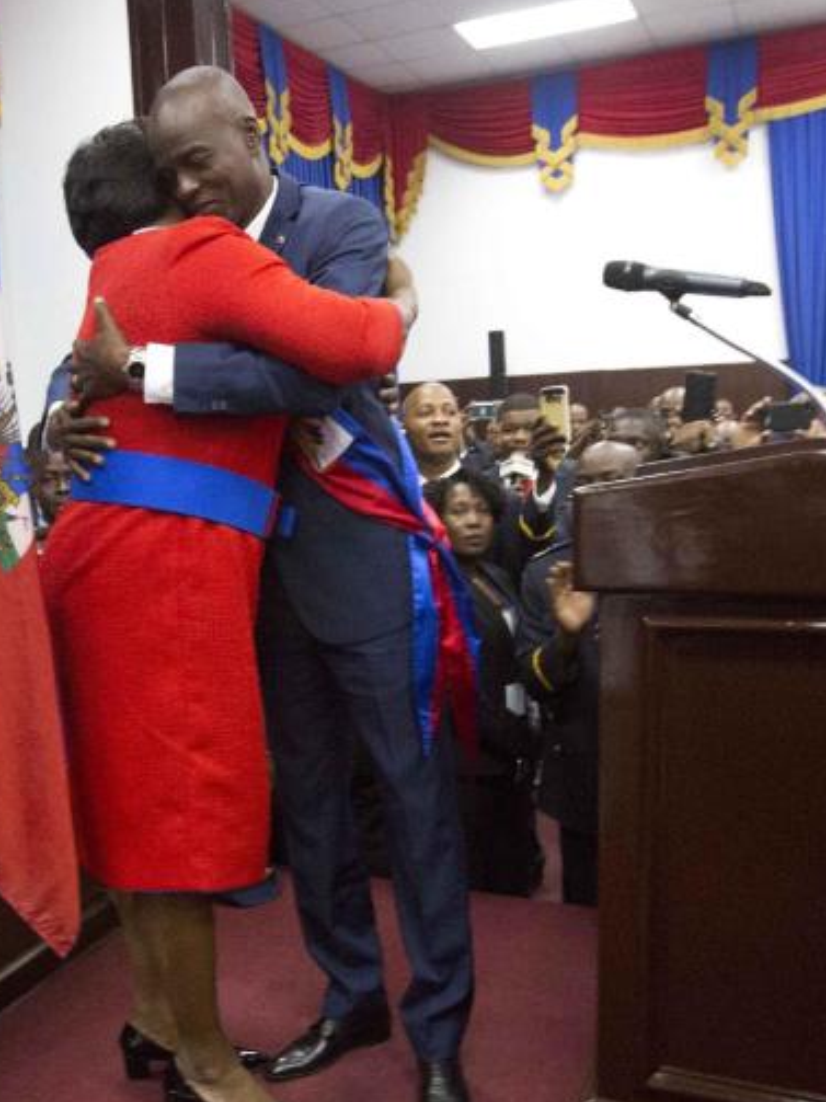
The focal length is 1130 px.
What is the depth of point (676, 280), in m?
1.325
